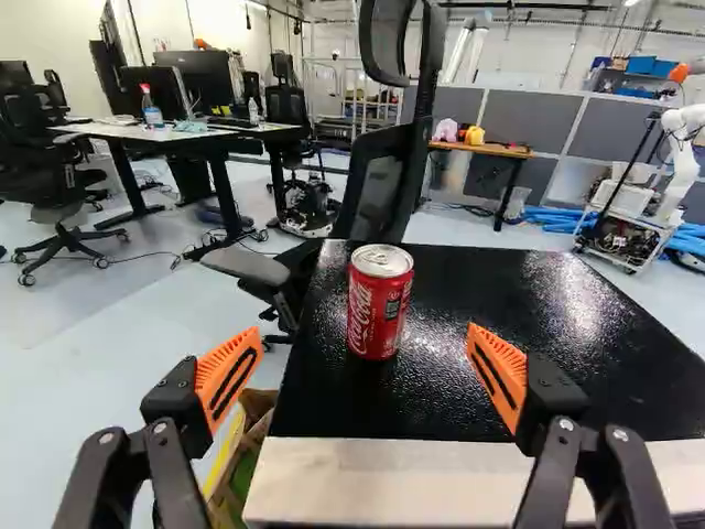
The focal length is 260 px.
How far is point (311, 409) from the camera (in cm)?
22.7
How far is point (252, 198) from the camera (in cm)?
307.4
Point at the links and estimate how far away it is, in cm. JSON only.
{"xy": [552, 474], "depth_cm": 8.8}
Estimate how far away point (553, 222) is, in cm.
271.3
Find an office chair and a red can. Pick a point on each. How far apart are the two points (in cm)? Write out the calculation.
Office chair: at (380, 187), depth ~ 62.2 cm
Red can: at (376, 314), depth ~ 23.2 cm
Gap in the image plane ~ 24.3 cm
Depth gap = 62.2 - 23.2 = 39.0 cm
Straight-line distance = sqrt(gap in the image plane**2 + depth gap**2) = sqrt(24.3**2 + 39.0**2) = 46.0 cm
